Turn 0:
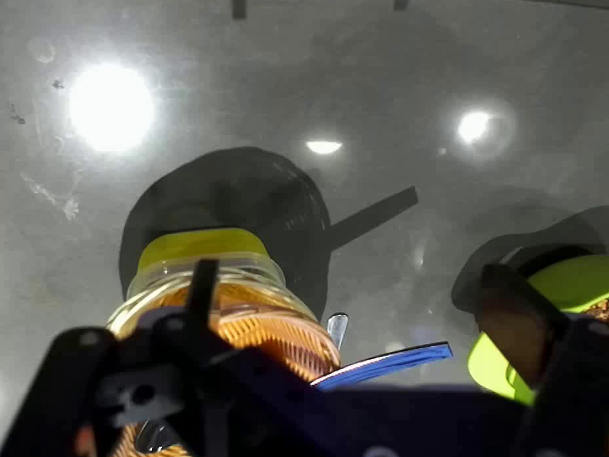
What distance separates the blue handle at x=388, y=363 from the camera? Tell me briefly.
Roughly 30.3 cm.

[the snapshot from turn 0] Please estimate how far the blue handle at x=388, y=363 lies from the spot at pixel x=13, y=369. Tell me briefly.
Close to 33.0 cm.

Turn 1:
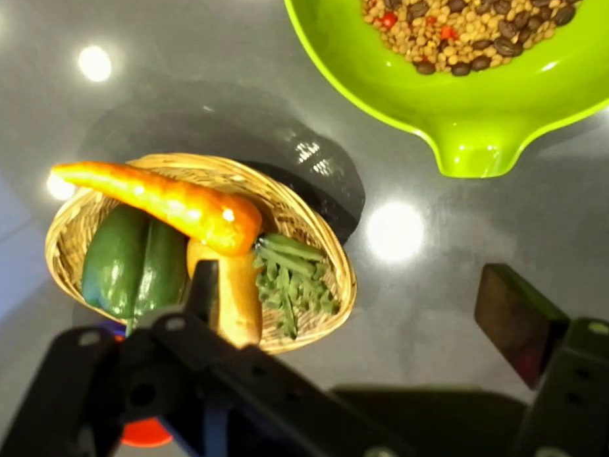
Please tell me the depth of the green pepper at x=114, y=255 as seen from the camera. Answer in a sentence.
It's about 33.7 cm away.

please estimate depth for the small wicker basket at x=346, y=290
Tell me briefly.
Roughly 32.2 cm from the viewpoint.

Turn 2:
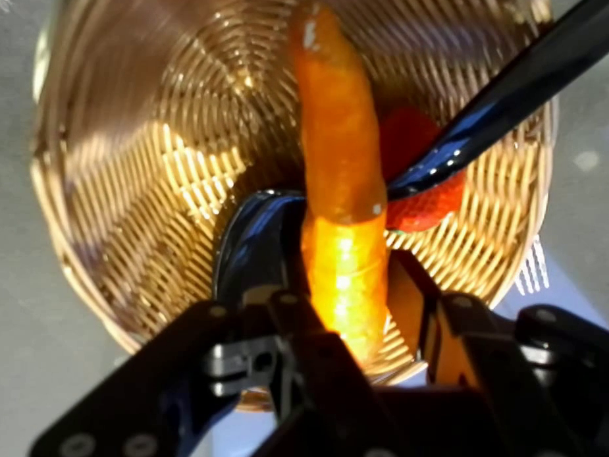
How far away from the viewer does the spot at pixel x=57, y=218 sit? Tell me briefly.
12.2 cm, roughly.

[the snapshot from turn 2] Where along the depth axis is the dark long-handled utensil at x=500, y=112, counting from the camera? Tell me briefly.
Estimated at 14.0 cm.

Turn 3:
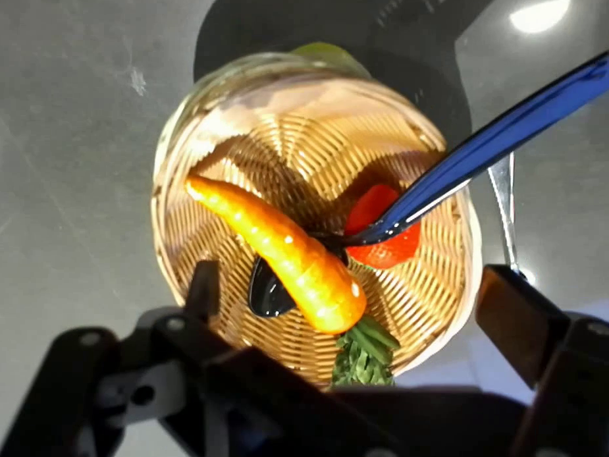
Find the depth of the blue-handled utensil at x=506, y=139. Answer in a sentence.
I'd estimate 21.0 cm.

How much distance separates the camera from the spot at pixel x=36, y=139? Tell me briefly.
Around 36.8 cm.

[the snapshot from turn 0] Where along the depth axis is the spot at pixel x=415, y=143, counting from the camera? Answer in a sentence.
It's 39.4 cm away.

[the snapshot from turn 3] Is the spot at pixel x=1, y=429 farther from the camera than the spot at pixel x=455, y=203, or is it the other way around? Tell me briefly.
The spot at pixel x=1, y=429, by depth.

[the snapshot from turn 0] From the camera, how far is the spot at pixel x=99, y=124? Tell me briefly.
32.9 cm or so.

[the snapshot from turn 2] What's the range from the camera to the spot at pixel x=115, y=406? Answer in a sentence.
The spot at pixel x=115, y=406 sits about 8.4 cm away.

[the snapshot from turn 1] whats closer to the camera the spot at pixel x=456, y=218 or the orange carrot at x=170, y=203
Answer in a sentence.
The orange carrot at x=170, y=203 is nearer the lens.

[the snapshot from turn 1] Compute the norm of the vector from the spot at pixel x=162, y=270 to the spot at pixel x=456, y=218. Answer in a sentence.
I'd say 21.8 cm.

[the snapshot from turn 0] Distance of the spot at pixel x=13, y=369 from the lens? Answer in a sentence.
It's 40.9 cm away.

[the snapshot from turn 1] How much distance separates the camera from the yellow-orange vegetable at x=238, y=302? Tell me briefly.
32.7 cm or so.

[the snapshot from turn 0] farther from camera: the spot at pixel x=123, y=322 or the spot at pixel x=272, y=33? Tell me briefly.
the spot at pixel x=272, y=33

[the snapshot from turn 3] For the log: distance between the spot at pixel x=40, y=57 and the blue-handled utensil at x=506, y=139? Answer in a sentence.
They're about 31.0 cm apart.

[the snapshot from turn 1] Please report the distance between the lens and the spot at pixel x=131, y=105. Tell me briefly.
Depth: 37.3 cm.

